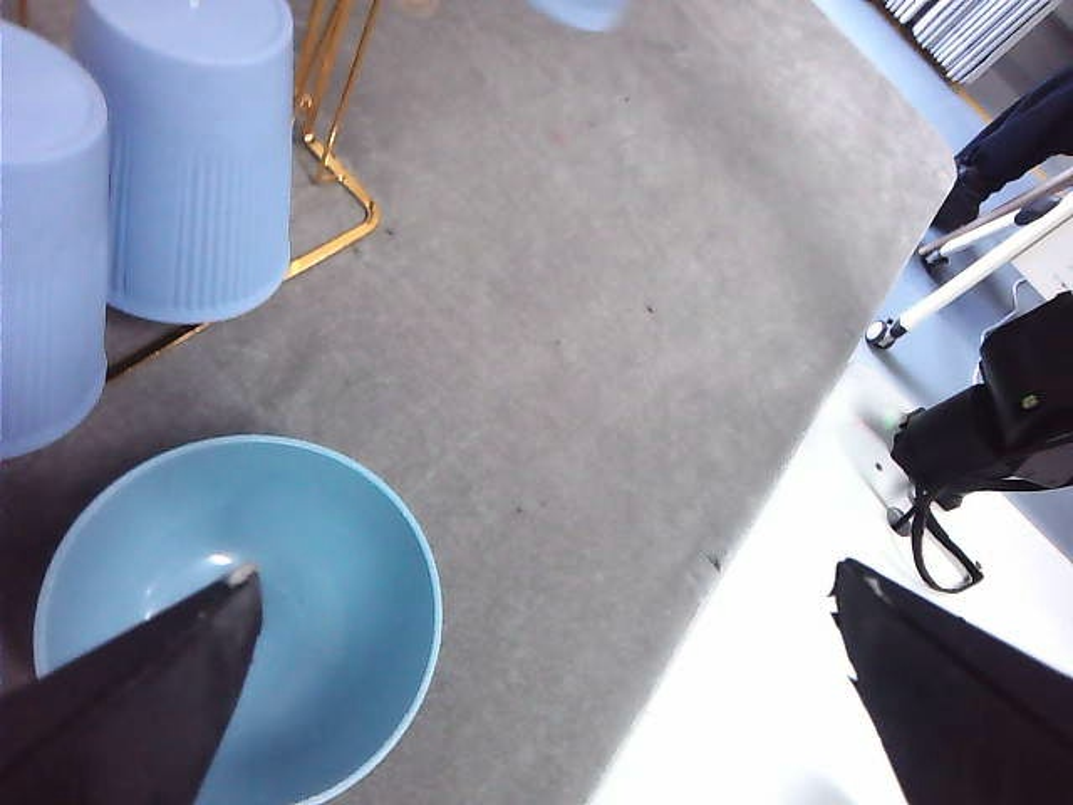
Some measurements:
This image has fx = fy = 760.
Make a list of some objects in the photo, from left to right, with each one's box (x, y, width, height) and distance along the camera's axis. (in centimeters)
- light blue plastic cup: [0, 23, 109, 437], 18.4 cm
- blue bowl: [34, 436, 407, 369], 28.6 cm
- light blue plastic cup: [74, 0, 219, 324], 22.1 cm

